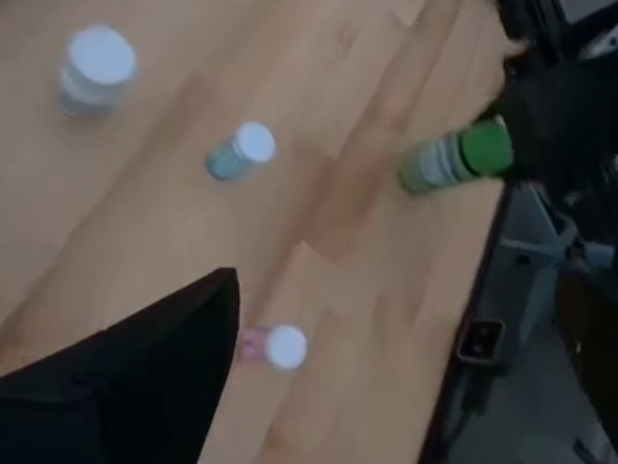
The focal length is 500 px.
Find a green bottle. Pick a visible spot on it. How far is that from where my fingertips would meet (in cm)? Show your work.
Where the fingertips would meet: at (404, 293), depth ≈ 11.0 cm
Green bottle: at (456, 160), depth ≈ 42.5 cm
Forward = object depth - fingertip depth = 42.5 - 11.0 = 31.5 cm
Right of the fingertips ≈ 7.3 cm
Down from the fingertips ≈ -5.8 cm
Total distance = √(forward² + right² + down²) = √(31.5² + 7.3² + (-5.8)²) = 32.9 cm
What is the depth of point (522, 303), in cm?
192.0
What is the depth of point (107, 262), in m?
0.317
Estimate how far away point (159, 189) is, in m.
0.346
